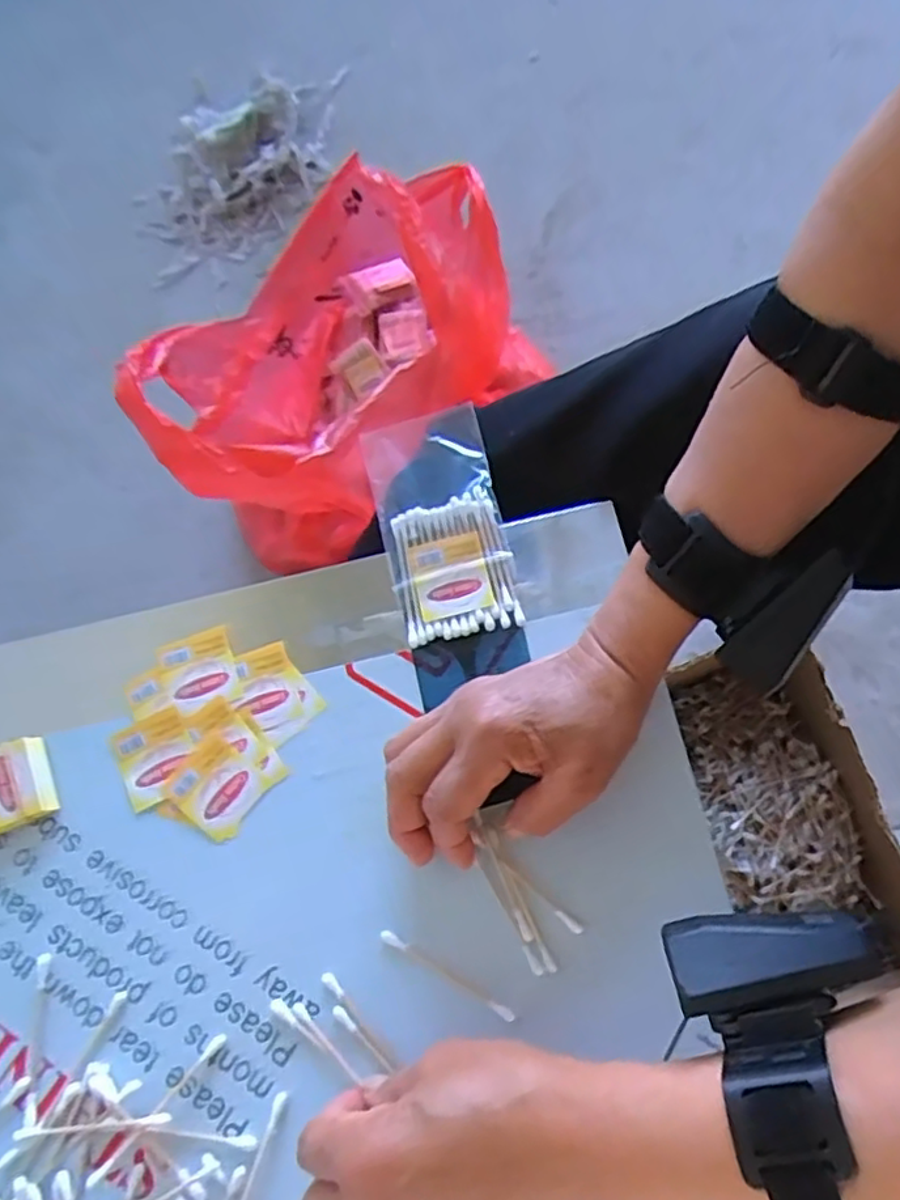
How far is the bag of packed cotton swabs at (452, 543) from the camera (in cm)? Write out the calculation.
Endpoints: (414, 421), (466, 638)
Actual span ≈ 12.3 cm
Apparent span = √((466 − 414)² + (638 − 421)²) = 223 px
Focal length ≈ 750 px
Distance = focal length × actual span ÷ apparent span = 750 × 12.3 ÷ 223 = 41.4 cm
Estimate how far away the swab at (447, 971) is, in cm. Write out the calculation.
Endpoints: (380, 932), (515, 1018)
Actual span ≈ 7.5 cm
Apparent span = √((515 − 380)² + (1018 − 932)²) = 160 px
Distance = focal length × actual span ÷ apparent span = 750 × 7.5 ÷ 160 = 35.2 cm
